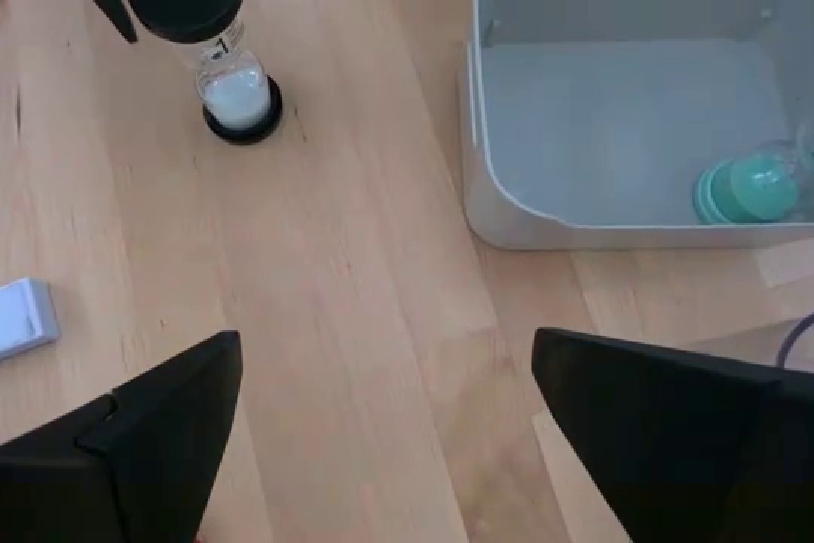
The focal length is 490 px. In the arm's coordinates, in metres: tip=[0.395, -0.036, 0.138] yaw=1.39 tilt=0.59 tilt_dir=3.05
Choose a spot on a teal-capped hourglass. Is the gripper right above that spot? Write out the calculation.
Teal-capped hourglass: at (751, 190)
Where the gripper would land: (387, 374)
Offset right in the picture ≈ 0.178 m
Offset up in the picture ≈ 0.085 m
Picture right, in the arm's axes = (cos(yaw), sin(yaw)) = (cos(1.39), sin(1.39)) = (0.180, 0.984)
Picture up, in the arm's axes = (-sin(yaw), cos(yaw)) = (-0.984, 0.180)
Move = offset right × picture right + offset up × picture up = 0.178 × (0.180, 0.984) + 0.085 × (-0.984, 0.180) = (-0.052, 0.190) m
Target = tip + move = (0.395, -0.036) + (-0.052, 0.190) = (0.343, 0.154) m
Distance to move = √((-0.052)² + 0.190²) = 0.197 m
Lined up (within 0.02 m)? 0.197 ≥ 0.02, so no
